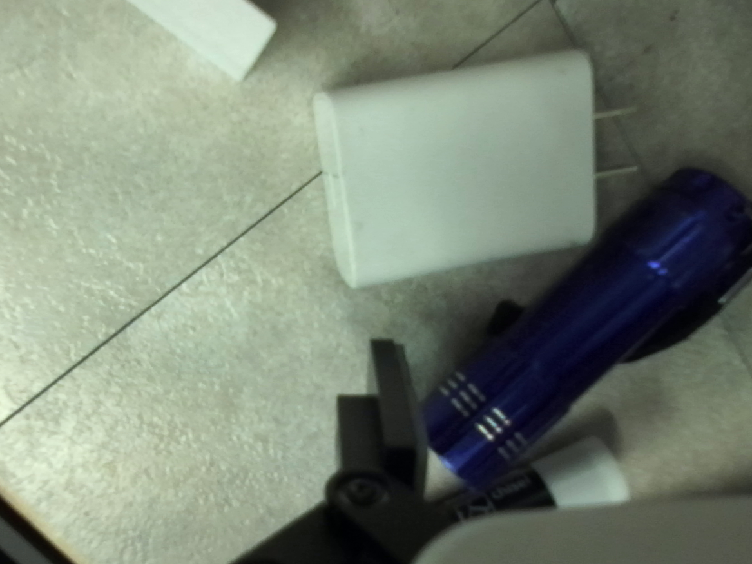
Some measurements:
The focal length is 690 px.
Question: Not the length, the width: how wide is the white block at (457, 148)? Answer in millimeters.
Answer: 38

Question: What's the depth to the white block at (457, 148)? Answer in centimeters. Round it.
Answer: 13

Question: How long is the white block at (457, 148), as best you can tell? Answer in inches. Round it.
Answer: 2

